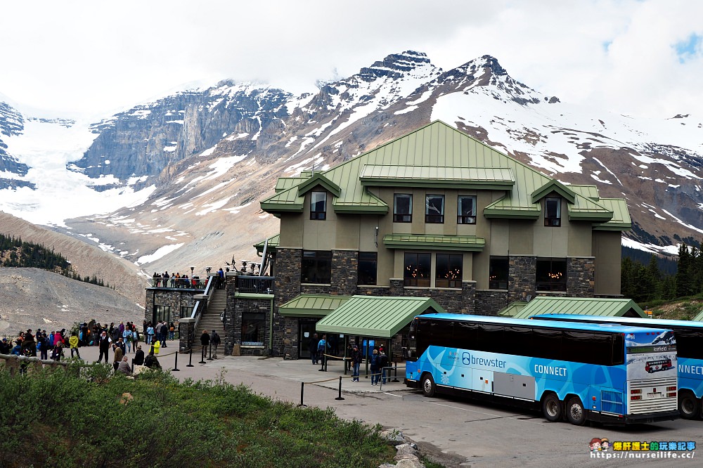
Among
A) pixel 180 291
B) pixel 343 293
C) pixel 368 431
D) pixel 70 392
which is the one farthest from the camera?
pixel 180 291

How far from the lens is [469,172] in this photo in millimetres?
46281

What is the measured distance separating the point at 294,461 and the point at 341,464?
1.25 metres

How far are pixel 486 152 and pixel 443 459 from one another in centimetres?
3256

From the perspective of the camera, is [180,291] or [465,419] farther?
[180,291]

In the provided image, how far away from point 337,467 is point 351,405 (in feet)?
37.7

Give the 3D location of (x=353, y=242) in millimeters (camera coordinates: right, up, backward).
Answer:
(108, -498, -45594)

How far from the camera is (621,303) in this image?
34.5 metres

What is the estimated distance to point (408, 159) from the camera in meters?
48.1

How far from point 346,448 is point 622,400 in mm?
9479

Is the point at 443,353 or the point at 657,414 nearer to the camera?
the point at 657,414

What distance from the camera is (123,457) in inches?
536

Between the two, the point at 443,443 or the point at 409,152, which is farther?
the point at 409,152

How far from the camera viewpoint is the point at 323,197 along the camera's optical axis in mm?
46281

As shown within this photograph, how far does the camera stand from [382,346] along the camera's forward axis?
119 feet

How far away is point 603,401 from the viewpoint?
2266 cm

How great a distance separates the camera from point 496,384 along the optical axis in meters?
26.7

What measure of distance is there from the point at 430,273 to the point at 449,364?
1632 centimetres

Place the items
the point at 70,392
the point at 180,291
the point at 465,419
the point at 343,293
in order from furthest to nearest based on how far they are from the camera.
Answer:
the point at 180,291 > the point at 343,293 > the point at 465,419 > the point at 70,392

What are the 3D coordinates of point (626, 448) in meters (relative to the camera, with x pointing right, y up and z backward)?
(7.37, -5.75, -19.83)

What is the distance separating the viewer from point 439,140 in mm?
49719

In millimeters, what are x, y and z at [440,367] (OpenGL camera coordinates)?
(3532, -5319, -29422)

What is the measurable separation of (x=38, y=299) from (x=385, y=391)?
2270 inches
